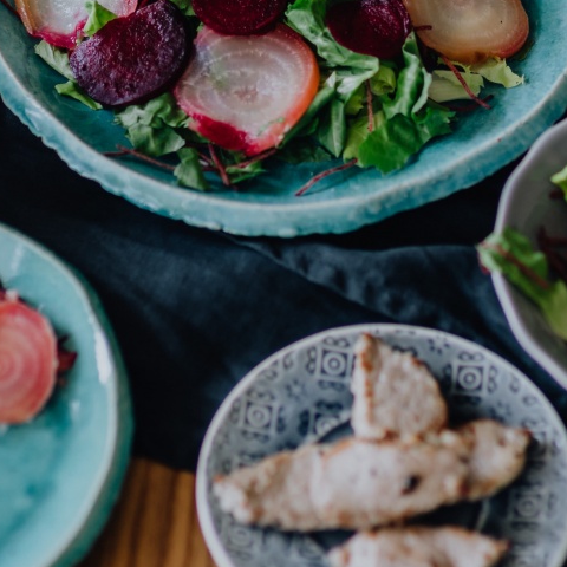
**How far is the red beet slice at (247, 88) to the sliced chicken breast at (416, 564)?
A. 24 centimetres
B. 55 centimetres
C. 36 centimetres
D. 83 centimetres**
A.

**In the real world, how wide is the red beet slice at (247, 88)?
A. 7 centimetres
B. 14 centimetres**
A.

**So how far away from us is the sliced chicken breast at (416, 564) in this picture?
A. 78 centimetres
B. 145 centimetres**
A.

